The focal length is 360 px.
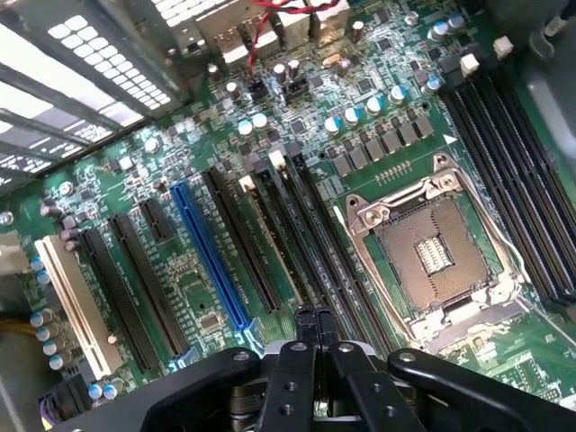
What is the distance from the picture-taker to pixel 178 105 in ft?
0.677

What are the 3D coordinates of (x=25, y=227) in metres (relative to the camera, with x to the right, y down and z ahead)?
(-0.159, 0.004, 0.213)

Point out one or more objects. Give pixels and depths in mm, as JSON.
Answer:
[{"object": "processor socket", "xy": [432, 251], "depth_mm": 202}]

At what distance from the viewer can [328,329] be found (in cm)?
13.3

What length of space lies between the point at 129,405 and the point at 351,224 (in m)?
0.149

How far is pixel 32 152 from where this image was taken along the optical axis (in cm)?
18.4

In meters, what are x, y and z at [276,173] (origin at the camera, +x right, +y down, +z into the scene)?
(-0.006, -0.027, 0.204)

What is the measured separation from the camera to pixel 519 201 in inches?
7.73

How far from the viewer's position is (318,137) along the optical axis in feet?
0.676

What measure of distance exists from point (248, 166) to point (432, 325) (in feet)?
0.448

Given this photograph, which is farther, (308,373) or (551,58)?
(551,58)

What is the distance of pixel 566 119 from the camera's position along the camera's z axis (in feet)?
0.629

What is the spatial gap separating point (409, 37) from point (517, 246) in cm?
13.5

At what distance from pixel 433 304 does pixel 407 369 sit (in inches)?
4.48

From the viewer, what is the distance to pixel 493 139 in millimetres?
198

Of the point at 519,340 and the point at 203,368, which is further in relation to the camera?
the point at 519,340

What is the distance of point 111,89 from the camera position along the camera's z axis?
0.161m
